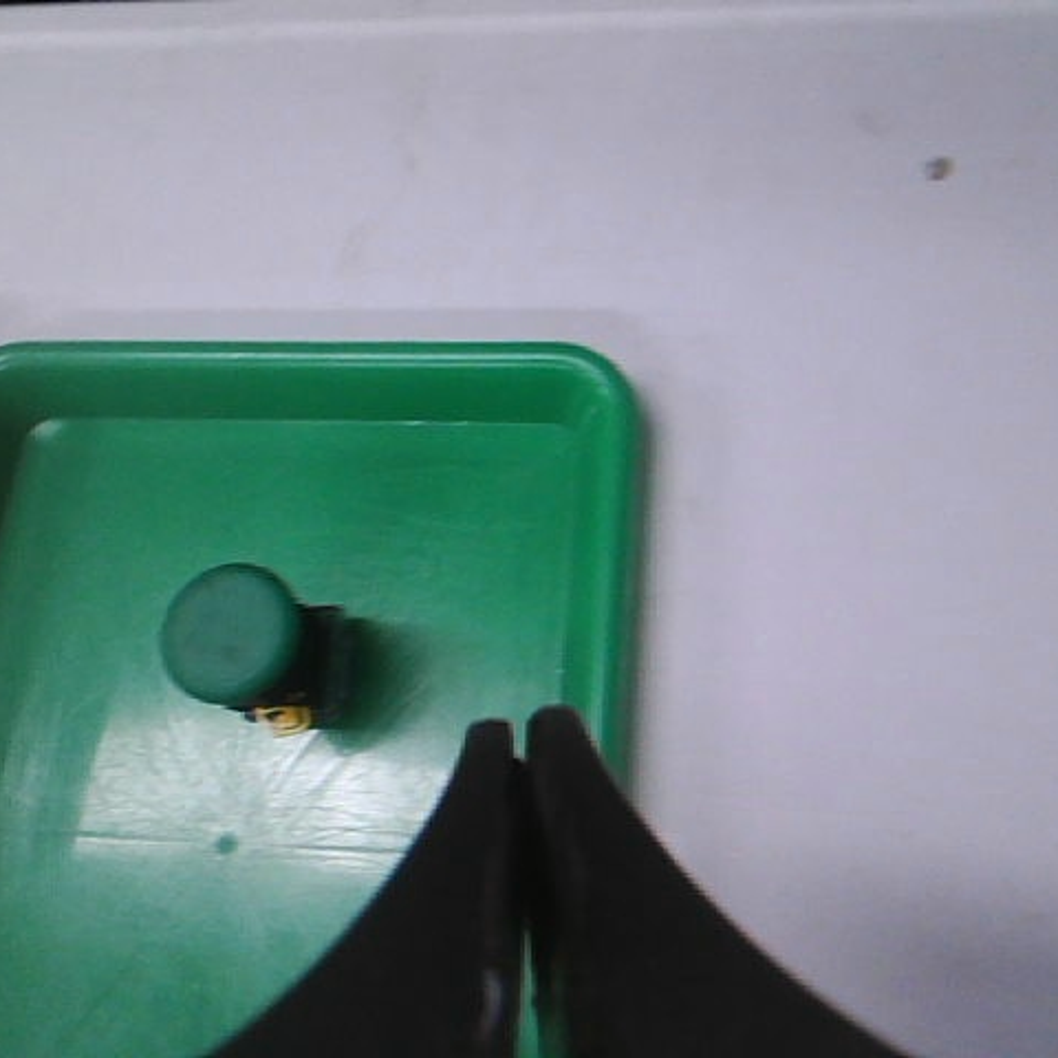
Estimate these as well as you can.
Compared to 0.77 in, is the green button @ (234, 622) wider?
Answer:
yes
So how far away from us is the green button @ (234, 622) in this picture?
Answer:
298 mm
